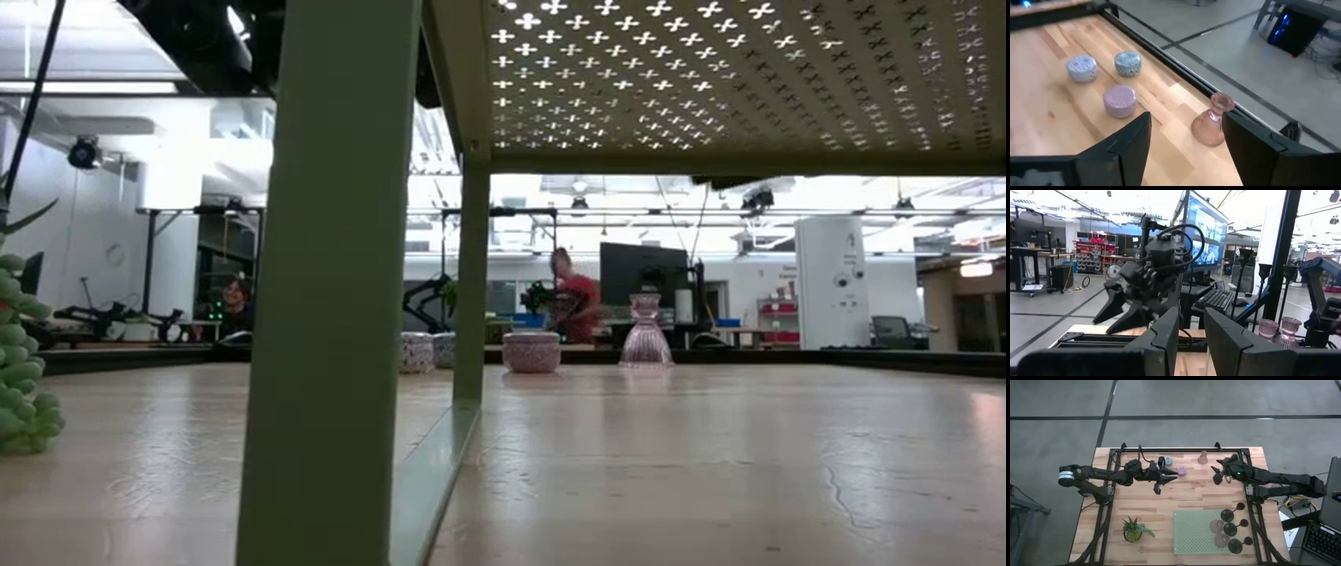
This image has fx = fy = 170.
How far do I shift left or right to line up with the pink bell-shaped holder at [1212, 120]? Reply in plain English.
5.4 cm right to line up with the pink bell-shaped holder at [1212, 120].
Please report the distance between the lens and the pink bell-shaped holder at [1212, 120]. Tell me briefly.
28.8 cm, roughly.
